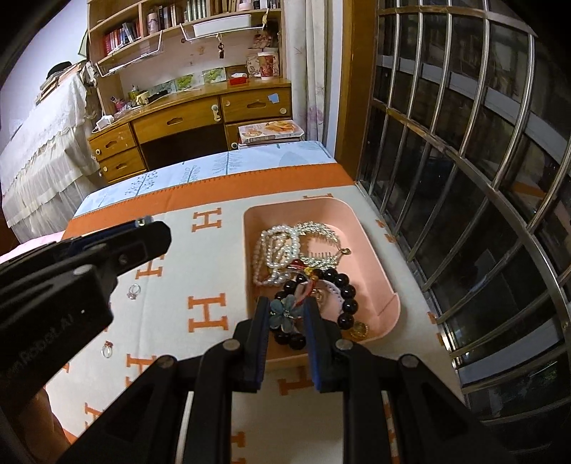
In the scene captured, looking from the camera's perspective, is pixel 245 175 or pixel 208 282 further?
pixel 245 175

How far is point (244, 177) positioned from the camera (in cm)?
38.1

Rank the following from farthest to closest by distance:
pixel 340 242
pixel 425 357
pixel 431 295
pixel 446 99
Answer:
pixel 431 295 → pixel 446 99 → pixel 340 242 → pixel 425 357

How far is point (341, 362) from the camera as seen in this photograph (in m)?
0.073

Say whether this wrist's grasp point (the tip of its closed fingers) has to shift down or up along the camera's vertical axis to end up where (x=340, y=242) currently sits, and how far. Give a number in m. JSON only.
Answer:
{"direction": "up", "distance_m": 0.041}

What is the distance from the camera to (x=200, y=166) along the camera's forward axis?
429 millimetres

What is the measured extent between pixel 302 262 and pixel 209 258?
0.121 metres

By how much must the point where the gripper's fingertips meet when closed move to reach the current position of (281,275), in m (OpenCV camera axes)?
(-0.006, -0.005, 0.099)

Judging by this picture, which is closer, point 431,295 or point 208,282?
point 208,282

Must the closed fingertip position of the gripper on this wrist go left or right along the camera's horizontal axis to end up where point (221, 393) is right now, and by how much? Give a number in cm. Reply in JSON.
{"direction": "left", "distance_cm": 2.1}

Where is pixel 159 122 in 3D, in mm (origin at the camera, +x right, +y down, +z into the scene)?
(-641, -624, 845)

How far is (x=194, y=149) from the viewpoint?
3.576 ft

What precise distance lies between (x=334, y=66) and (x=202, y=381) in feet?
3.468

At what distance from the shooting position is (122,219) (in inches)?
13.05

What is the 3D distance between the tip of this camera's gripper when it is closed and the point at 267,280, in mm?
92

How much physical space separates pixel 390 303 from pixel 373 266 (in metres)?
0.044

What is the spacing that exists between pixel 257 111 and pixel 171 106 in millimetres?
437

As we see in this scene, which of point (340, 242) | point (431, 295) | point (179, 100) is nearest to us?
point (340, 242)

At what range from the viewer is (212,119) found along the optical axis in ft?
2.958

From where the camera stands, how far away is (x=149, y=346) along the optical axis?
0.190 metres

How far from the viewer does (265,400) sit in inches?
6.37

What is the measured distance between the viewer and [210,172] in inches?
16.05

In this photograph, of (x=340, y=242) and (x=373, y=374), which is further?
(x=340, y=242)

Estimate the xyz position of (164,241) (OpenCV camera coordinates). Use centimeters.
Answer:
(-6.7, -0.2, 10.8)

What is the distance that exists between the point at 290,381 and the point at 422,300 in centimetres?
17.2

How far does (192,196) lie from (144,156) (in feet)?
3.219

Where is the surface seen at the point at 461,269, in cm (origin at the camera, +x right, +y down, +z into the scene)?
(43.5, 6.0, 41.1)
